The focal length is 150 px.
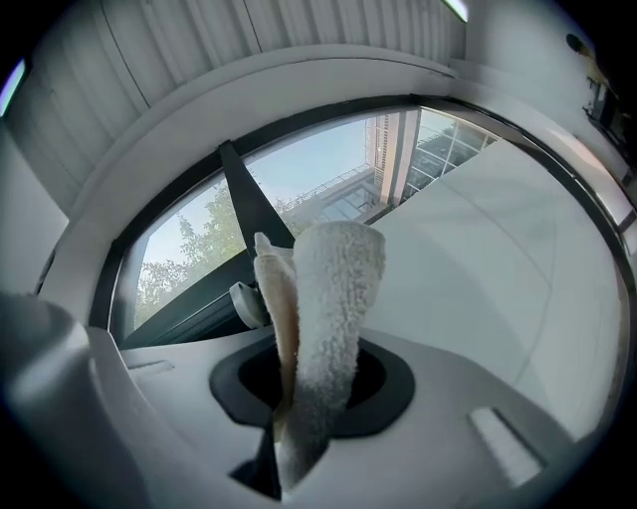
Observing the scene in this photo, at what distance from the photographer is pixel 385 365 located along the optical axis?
5.6 centimetres

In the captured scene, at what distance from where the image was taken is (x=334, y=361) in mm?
62

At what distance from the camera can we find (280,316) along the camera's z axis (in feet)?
0.246

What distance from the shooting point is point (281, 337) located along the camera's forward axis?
0.072m

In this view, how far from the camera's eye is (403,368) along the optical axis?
0.051 m
